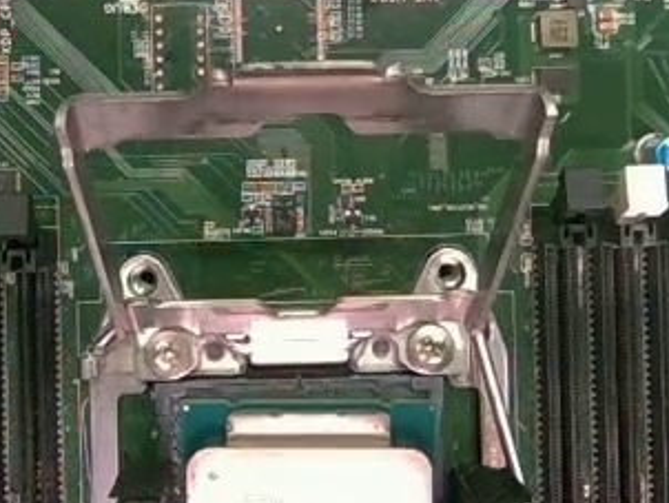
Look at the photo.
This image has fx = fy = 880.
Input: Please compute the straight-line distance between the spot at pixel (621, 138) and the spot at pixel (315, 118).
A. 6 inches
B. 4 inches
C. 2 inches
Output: C. 2 inches
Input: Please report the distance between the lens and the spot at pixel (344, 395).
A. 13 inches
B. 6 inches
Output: B. 6 inches
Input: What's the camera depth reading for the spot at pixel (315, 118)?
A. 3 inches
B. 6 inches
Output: B. 6 inches
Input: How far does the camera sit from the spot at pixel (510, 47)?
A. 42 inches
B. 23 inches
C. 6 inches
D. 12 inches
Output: C. 6 inches
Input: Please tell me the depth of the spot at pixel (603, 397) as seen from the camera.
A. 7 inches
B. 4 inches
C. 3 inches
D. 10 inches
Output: A. 7 inches
